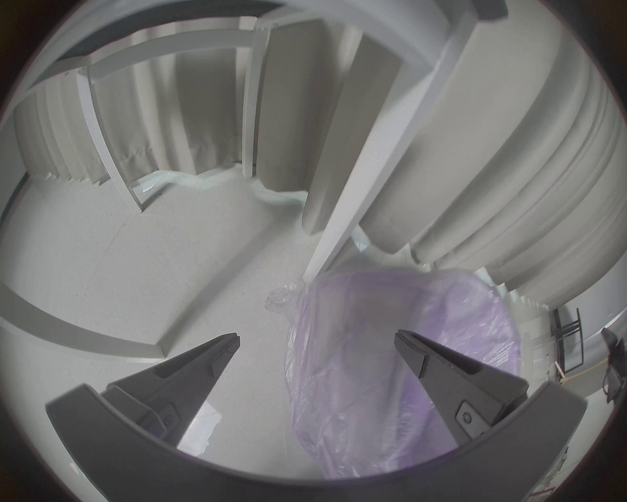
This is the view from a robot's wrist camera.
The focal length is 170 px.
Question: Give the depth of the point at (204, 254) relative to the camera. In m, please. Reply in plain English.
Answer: From where the picture was taken, the point at (204, 254) is about 0.327 m away.

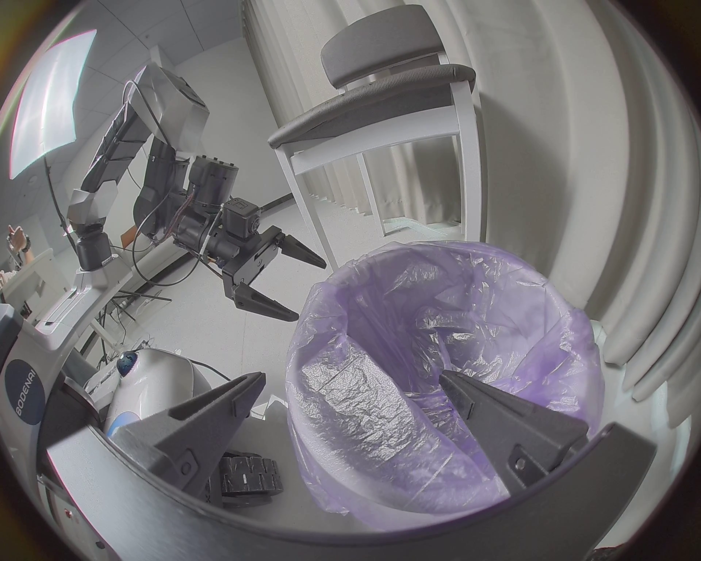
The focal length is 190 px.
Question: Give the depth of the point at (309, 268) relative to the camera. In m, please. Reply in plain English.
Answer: From where the picture was taken, the point at (309, 268) is about 0.778 m away.

